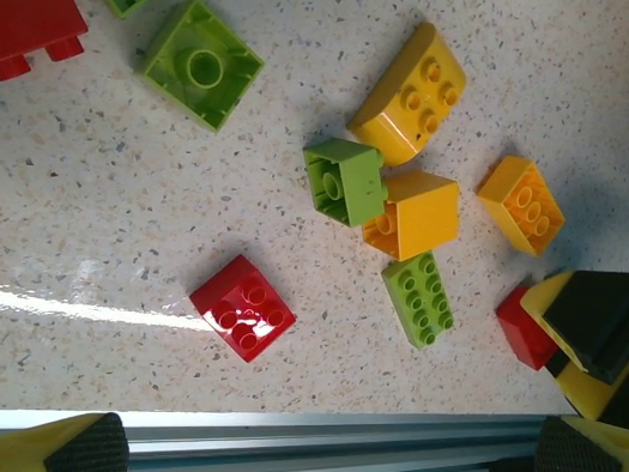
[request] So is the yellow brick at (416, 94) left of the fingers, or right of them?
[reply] From what I can see, right.
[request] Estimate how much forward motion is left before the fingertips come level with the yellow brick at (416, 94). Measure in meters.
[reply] 0.155 meters in the pointing direction.
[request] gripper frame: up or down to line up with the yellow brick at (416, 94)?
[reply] The gripper should go up.
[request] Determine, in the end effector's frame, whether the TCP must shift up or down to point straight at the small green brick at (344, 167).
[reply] It's up in the gripper's frame.
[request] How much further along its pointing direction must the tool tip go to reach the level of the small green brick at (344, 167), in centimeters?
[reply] The small green brick at (344, 167): 12.5 centimeters.
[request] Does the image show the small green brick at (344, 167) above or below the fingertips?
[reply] The small green brick at (344, 167) appears above the fingertips in the image.
